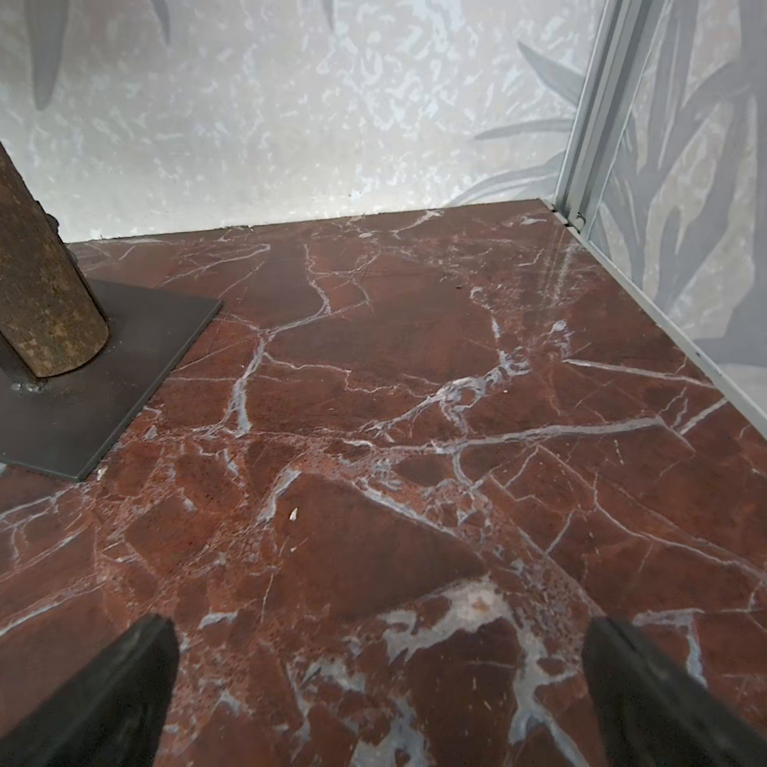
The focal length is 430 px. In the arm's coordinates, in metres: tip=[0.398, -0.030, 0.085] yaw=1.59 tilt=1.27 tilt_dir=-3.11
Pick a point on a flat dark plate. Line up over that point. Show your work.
Flat dark plate: pixel (43, 399)
Where the gripper would land: (388, 719)
Offset right in the image ~ -0.197 m
Offset up in the image ~ 0.139 m
Image right, in the arm's axes = (cos(yaw), sin(yaw)) = (cos(1.59), sin(1.59)) = (-0.019, 1.000)
Image up, in the arm's axes = (-sin(yaw), cos(yaw)) = (-1.000, -0.019)
Move = offset right * image right + offset up * image up = -0.197 * (-0.019, 1.000) + 0.139 * (-1.000, -0.019) = (-0.135, -0.200) m
Target = tip + move = (0.398, -0.030) + (-0.135, -0.200) = (0.263, -0.230) m
Distance to move = sqrt((-0.135)**2 + (-0.200)**2) = 0.241 m
Already lined up (within 0.02 m)? 0.241 >= 0.02, so no
